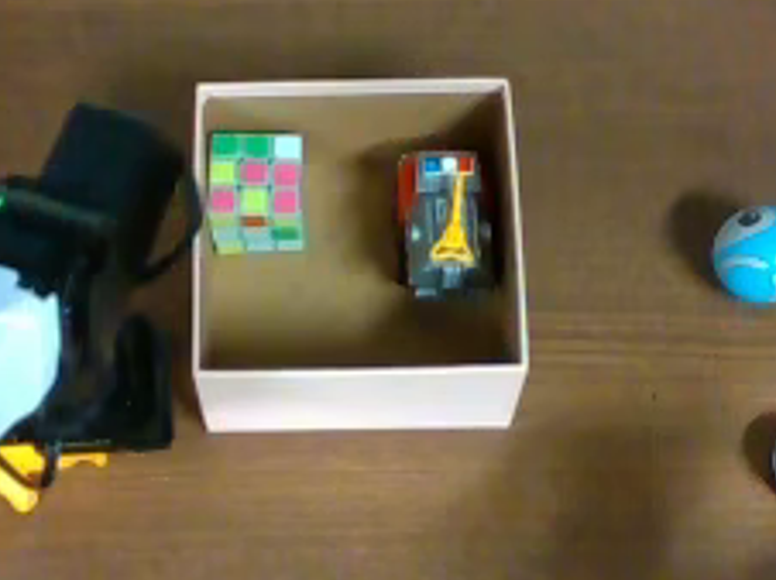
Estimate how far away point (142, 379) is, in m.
0.781
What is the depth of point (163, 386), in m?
0.803
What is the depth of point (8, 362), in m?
0.564
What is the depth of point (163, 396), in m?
0.801
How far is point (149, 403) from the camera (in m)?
0.778
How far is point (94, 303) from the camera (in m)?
0.608
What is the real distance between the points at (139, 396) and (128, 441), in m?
0.023
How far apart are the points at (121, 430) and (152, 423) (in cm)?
1.6
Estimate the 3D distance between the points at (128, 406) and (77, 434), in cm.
2.9
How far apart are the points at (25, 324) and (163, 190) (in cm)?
15.9
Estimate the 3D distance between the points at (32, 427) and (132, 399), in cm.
5.3
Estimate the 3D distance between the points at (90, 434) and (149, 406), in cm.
3.2
